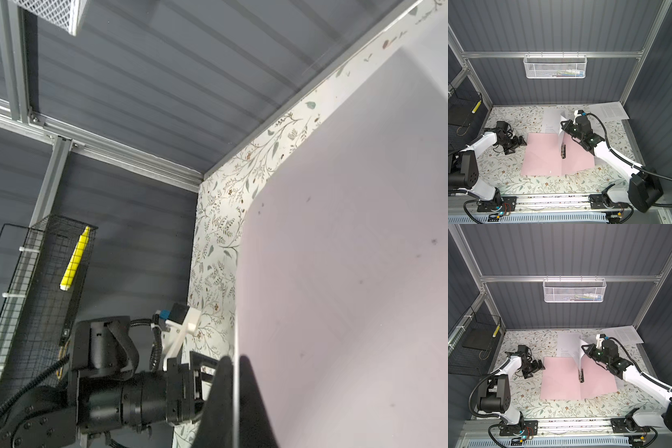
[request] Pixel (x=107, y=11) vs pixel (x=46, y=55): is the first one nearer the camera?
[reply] Yes
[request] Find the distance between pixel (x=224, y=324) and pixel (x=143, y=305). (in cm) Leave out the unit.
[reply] 27.3
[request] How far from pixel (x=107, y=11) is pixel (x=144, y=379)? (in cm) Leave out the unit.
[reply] 50.7
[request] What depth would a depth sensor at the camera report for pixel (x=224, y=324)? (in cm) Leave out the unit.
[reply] 55.8
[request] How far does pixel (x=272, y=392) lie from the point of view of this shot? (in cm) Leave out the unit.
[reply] 11.4
